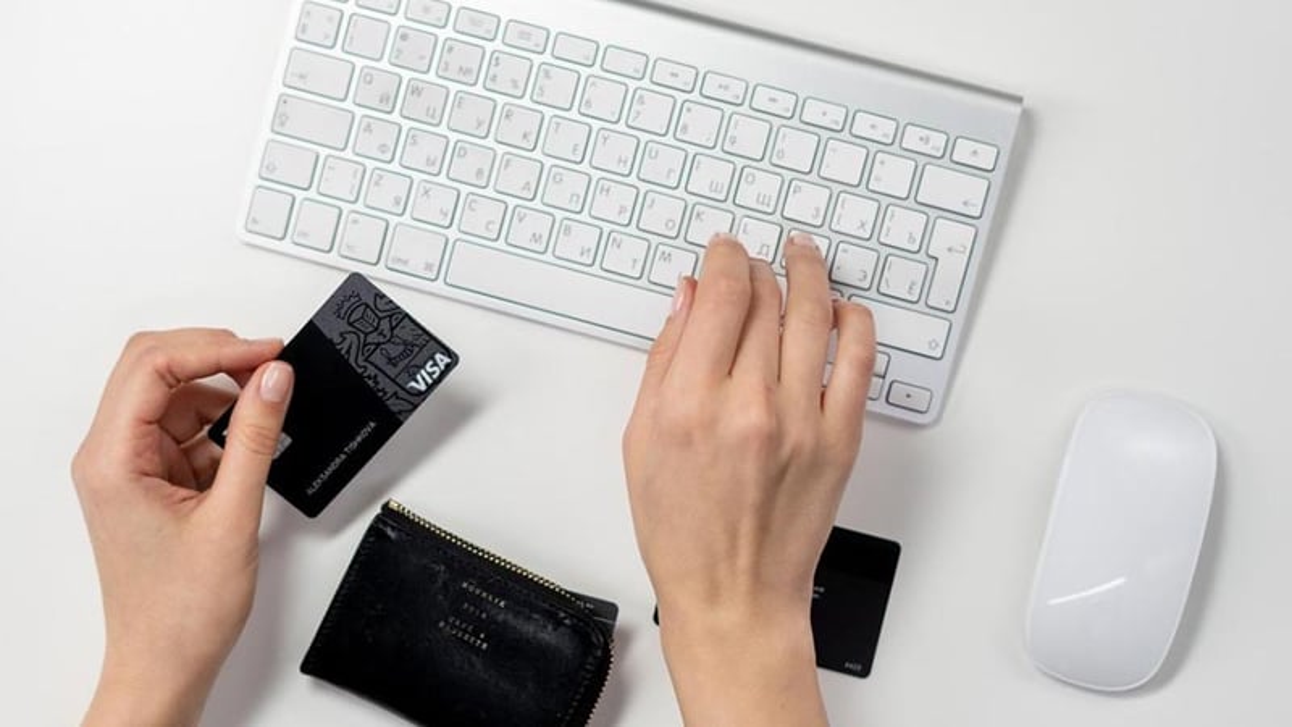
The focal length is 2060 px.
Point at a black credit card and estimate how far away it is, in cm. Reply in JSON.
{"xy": [348, 390], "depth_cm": 78.1}
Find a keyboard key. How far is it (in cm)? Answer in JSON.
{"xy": [557, 291], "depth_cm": 78.5}
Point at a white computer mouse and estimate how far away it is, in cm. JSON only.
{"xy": [1121, 542], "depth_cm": 77.1}
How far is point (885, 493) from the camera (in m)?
0.799
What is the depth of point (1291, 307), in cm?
79.3
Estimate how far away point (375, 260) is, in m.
0.788
